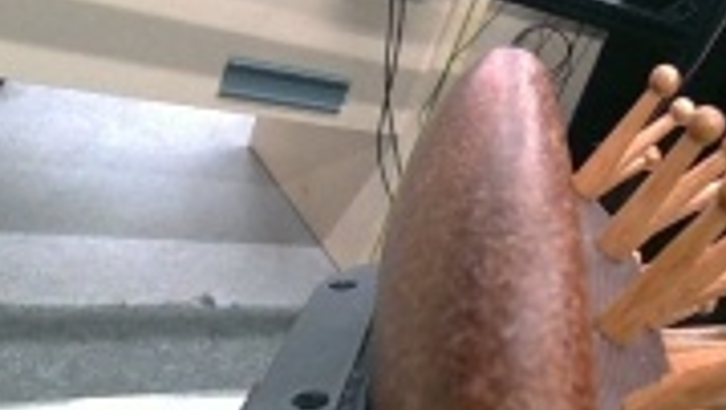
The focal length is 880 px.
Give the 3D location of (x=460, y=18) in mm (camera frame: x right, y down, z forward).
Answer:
(166, -307, 1482)

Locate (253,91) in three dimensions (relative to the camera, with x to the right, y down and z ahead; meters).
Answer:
(-0.163, -0.174, 1.436)

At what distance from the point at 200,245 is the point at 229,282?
0.379ft

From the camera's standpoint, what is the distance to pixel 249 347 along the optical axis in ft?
4.75

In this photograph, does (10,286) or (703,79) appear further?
(10,286)

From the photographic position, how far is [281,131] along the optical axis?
1976mm

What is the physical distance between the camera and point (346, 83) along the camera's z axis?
4.877 feet

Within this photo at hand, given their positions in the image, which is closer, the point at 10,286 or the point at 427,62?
the point at 10,286

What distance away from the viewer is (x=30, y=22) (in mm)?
1257

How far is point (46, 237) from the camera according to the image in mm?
1535

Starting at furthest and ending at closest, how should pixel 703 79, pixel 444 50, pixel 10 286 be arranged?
pixel 444 50
pixel 10 286
pixel 703 79

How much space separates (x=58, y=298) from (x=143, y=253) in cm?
20.2

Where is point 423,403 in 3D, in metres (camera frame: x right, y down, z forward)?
(0.005, 0.016, 0.071)

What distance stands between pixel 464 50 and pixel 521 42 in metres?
0.12

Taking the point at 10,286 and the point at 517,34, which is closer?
the point at 10,286

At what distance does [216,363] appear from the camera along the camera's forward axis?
139.3 centimetres

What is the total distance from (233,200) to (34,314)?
562 millimetres

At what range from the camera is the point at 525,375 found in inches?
2.65

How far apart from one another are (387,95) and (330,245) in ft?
1.26

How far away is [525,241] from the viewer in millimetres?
74

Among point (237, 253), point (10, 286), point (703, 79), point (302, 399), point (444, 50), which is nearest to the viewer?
point (302, 399)

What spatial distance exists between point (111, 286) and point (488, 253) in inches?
57.81

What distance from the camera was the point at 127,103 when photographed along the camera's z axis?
208.2cm
